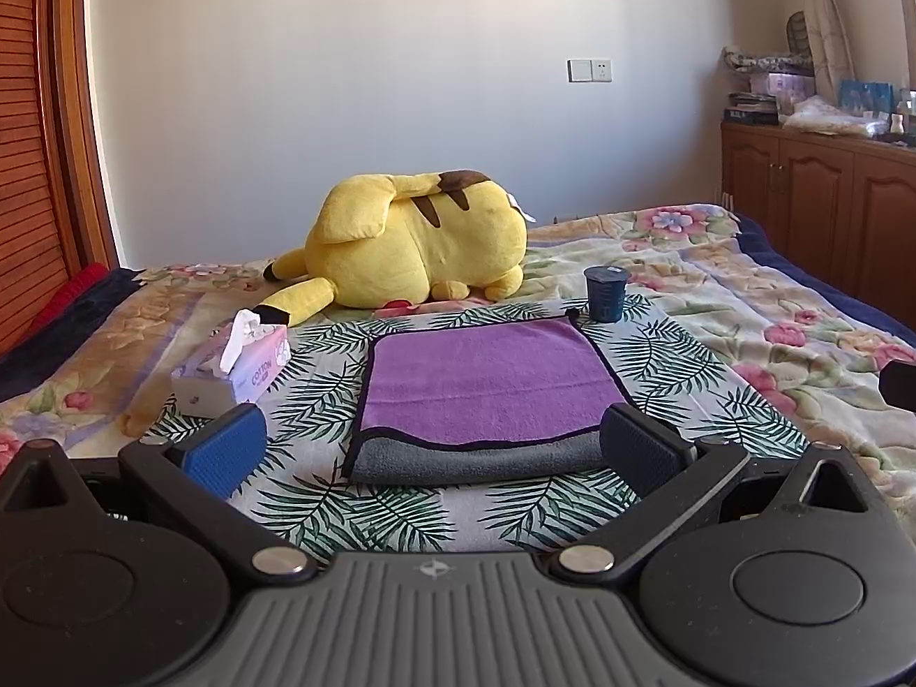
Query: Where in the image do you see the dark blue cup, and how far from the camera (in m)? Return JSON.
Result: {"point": [605, 293], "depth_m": 0.69}
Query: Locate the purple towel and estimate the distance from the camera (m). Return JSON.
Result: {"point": [488, 380], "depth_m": 0.58}
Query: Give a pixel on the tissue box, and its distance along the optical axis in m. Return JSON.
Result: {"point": [241, 369], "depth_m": 0.54}
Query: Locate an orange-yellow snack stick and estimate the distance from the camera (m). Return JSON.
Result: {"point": null, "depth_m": null}
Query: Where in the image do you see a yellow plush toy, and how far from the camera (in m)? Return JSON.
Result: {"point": [418, 241], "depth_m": 0.87}
